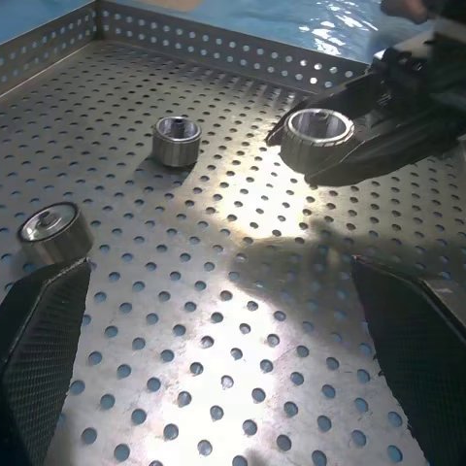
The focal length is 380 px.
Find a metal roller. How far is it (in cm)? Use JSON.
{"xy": [56, 235], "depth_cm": 19.9}
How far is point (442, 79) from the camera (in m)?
0.202
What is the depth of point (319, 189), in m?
0.286
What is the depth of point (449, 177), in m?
0.310
